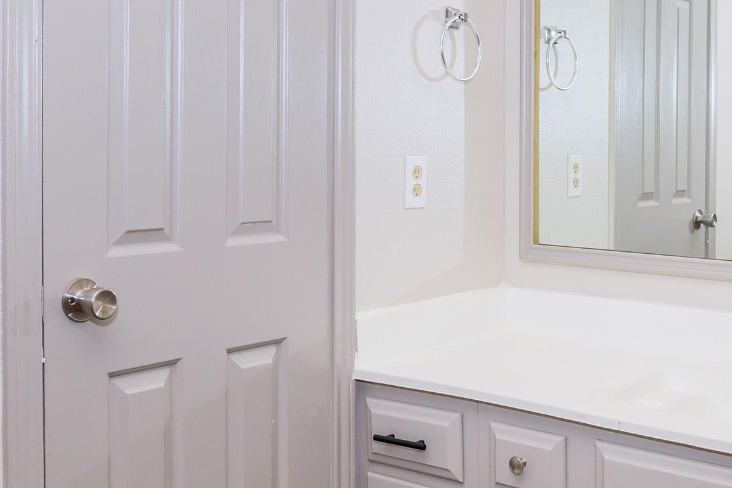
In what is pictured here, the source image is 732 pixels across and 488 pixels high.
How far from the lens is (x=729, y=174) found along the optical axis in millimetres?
1921

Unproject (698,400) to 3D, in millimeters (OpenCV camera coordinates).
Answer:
(689, 329, 1794)

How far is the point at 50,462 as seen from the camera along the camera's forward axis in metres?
1.54

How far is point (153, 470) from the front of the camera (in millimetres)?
1677

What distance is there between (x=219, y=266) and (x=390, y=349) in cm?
49

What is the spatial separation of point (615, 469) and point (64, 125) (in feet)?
3.56

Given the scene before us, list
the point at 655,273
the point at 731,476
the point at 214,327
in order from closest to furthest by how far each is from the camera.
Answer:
the point at 731,476 < the point at 214,327 < the point at 655,273

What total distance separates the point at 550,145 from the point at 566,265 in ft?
1.03

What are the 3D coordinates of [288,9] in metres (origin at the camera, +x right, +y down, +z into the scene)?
(-0.15, -0.47, 1.79)

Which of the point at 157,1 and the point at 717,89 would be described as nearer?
the point at 157,1

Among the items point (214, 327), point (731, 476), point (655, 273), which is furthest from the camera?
point (655, 273)

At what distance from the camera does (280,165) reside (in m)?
1.81

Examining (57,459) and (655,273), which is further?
(655,273)

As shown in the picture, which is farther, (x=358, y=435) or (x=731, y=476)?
(x=358, y=435)

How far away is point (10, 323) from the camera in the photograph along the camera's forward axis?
148 cm

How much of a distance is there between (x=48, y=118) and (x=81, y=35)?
0.48 feet

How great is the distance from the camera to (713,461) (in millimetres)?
1442

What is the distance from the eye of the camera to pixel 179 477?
5.62 feet

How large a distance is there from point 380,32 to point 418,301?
2.06ft

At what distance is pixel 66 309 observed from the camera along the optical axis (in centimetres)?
153

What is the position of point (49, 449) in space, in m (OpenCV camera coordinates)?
(-0.48, 0.32, 1.54)

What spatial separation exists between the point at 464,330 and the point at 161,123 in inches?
36.6

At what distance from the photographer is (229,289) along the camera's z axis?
1.75 m
